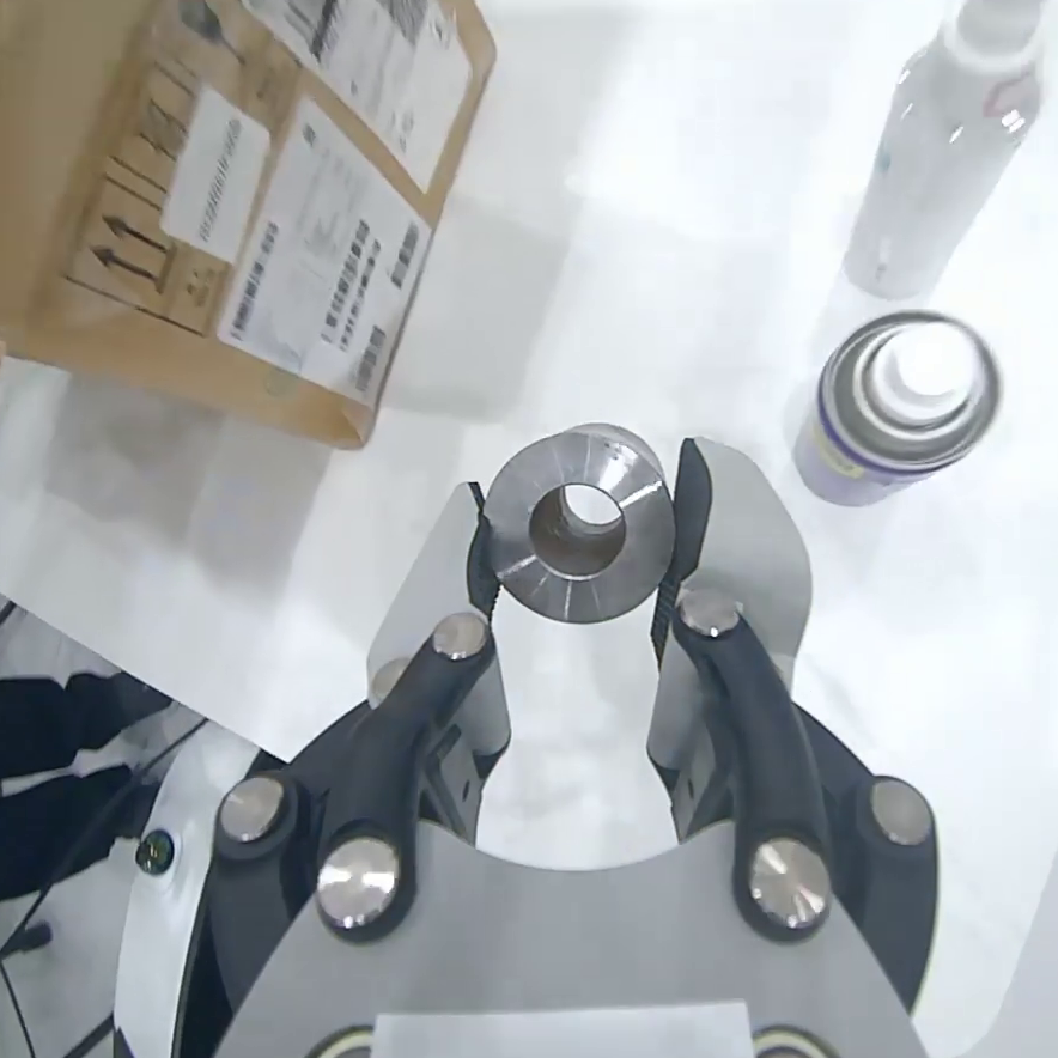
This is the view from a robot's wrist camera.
<question>Would a ruler show the metal bushing as wider than 70 mm?</question>
<answer>No</answer>
<question>In the actual world, the metal bushing at x=619, y=485 is how far from the bottle at x=946, y=152? No need to be exact.</question>
<answer>It's about 140 mm.</answer>
<question>What's the depth of the metal bushing in this frame? No need to be exact.</question>
<answer>It's about 112 mm away.</answer>
